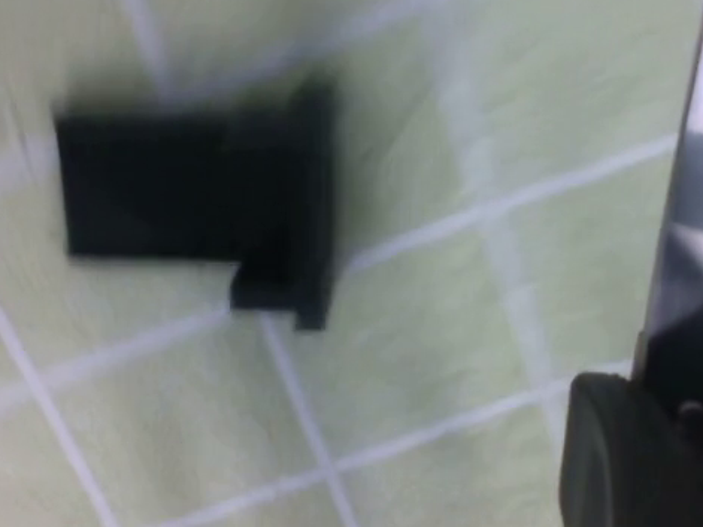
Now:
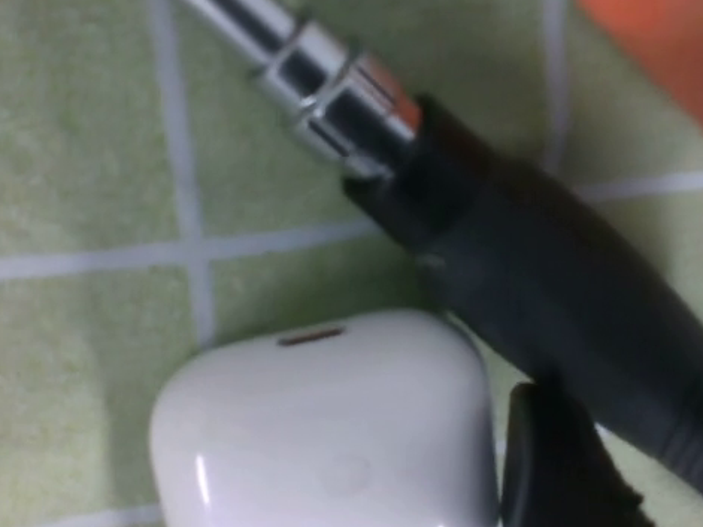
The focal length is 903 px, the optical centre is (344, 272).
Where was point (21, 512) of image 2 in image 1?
[634, 325]
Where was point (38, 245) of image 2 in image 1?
[615, 148]
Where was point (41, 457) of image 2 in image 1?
[639, 285]
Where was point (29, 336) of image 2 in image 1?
[619, 207]
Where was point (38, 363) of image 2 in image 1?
[627, 223]
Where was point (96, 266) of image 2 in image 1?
[650, 153]
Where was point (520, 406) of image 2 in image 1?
on the gripper
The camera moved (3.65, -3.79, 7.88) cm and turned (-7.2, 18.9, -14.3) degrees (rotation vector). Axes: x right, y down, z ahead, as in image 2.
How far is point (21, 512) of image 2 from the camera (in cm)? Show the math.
In image 1: (634, 325)
Lens distortion: small
Without the rotation = (634, 325) rotated by (7.2, -18.9, 14.3) degrees = (322, 242)
Shift in x = 322 − 21 = 301 px
Pixels from centre = 322 − 344 = -22 px
Depth = (focal length × move right − pixels from centre × move ahead) / shift = (903 × 3.65 − (-22) × 7.88) / 301 = (3295.95 − (-173.36)) / 301 = 3469.31 / 301 = 11.5 cm
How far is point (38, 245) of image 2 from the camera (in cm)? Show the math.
In image 1: (615, 148)
Lens distortion: small
Without the rotation = (615, 148) rotated by (7.2, -18.9, 14.3) degrees = (350, 72)
Shift in x = 350 − 38 = 312 px
Pixels from centre = 350 − 344 = 6 px
Depth = (focal length × move right − pixels from centre × move ahead) / shift = (903 × 3.65 − 6 × 7.88) / 312 = (3295.95 − 47.28) / 312 = 3248.67 / 312 = 10.4 cm
